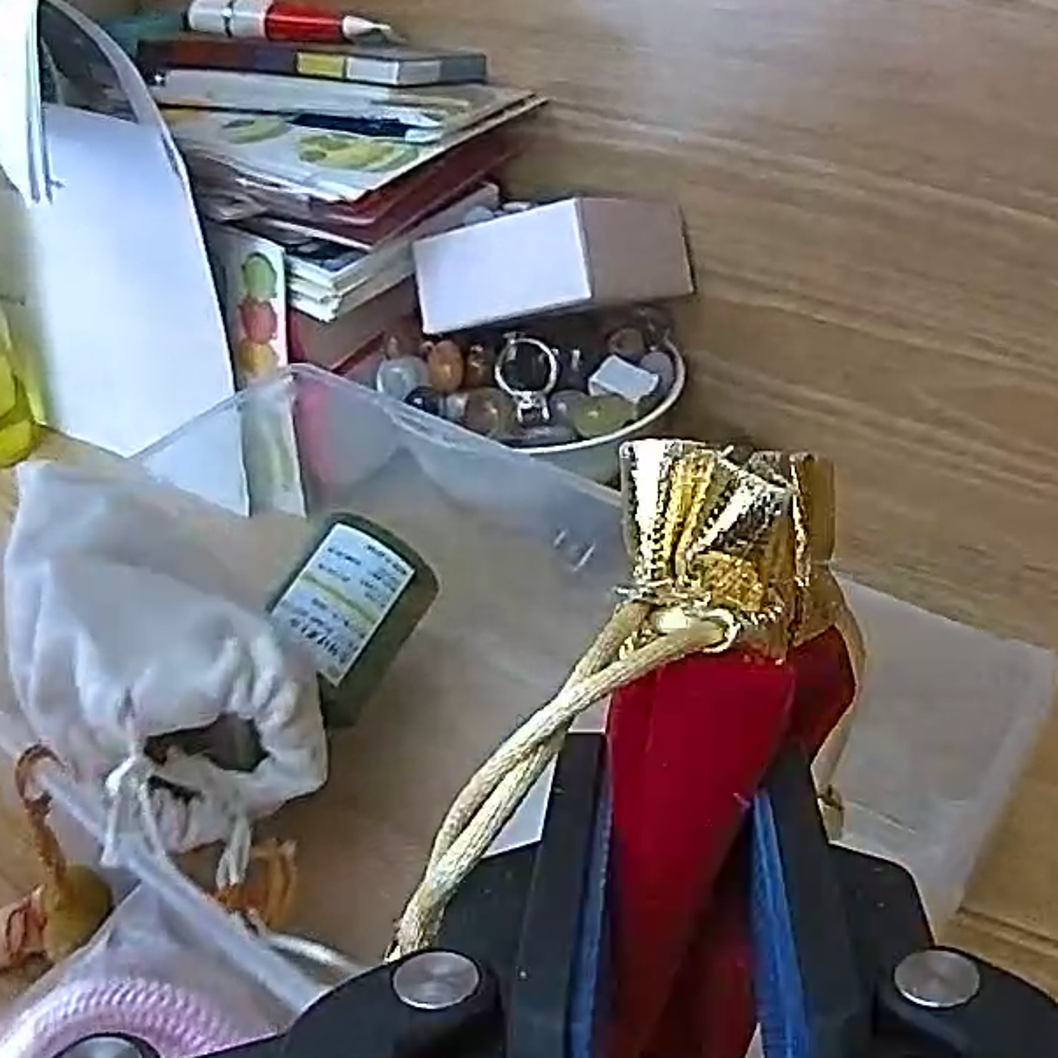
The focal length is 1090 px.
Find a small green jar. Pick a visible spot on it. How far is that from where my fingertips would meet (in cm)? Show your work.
Where the fingertips would meet: pixel (677, 805), depth ≈ 12.9 cm
Small green jar: pixel (350, 613), depth ≈ 29.6 cm
Ahead = object depth − fingertip depth = 29.6 − 12.9 = 16.7 cm
Right of the fingertips ≈ -9.1 cm
Down from the fingertips ≈ -0.6 cm
Straight-line distance = √(ahead² + right² + down²) = √(16.7² + (-9.1)² + (-0.6)²) = 19.0 cm
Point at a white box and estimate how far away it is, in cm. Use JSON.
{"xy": [544, 260], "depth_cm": 34.6}
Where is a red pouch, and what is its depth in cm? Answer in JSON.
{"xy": [685, 846], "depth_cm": 9.9}
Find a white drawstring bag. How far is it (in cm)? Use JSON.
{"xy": [160, 671], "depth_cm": 22.0}
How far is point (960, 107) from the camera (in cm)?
32.8
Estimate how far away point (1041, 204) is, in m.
0.331
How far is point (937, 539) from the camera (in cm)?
40.9
